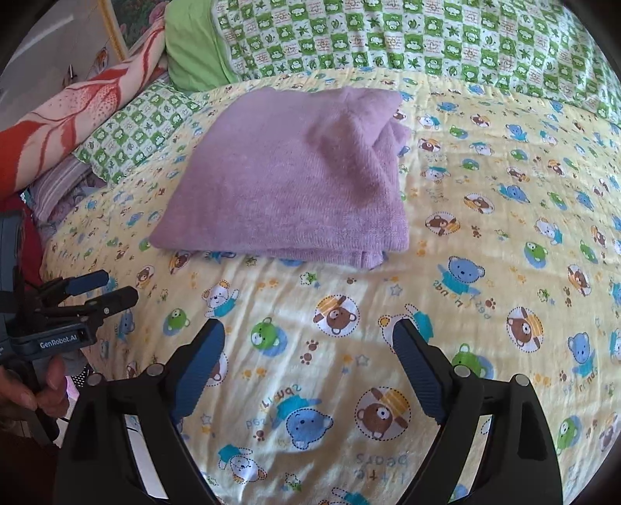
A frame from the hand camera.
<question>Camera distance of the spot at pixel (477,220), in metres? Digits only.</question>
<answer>0.159</answer>
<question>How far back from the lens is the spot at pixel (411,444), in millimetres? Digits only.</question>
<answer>82</answer>
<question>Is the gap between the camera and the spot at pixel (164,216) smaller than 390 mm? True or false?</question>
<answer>true</answer>
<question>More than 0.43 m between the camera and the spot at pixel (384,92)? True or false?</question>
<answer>false</answer>
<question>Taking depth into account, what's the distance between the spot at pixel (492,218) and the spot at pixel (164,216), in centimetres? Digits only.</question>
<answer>30.4</answer>
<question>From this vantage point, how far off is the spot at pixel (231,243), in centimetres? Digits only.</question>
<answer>17.0</answer>
